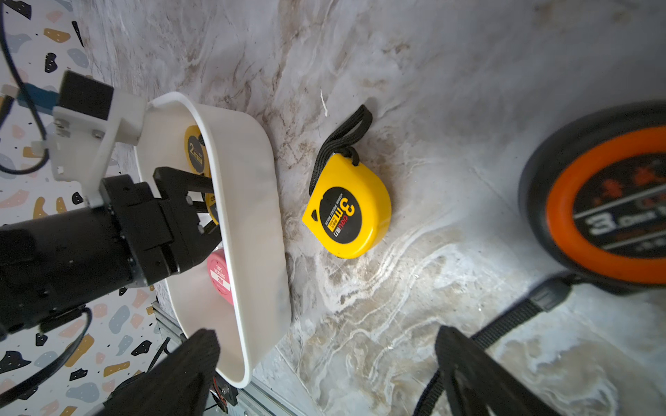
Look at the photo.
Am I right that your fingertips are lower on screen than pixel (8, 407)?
no
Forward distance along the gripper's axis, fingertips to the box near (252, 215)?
around 10.3 cm
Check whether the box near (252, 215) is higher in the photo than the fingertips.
yes
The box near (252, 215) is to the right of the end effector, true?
no
